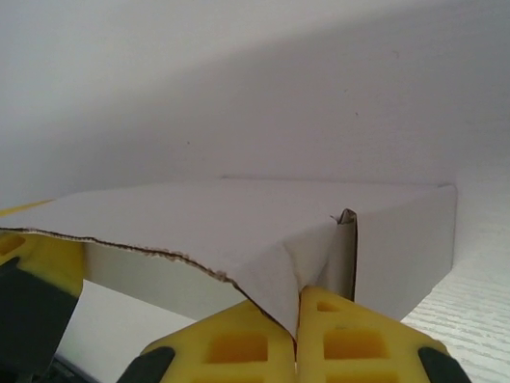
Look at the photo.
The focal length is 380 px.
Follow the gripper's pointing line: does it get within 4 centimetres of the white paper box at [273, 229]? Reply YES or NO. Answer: YES
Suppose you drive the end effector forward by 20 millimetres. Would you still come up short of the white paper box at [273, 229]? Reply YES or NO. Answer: NO
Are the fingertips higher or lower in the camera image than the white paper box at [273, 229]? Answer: lower
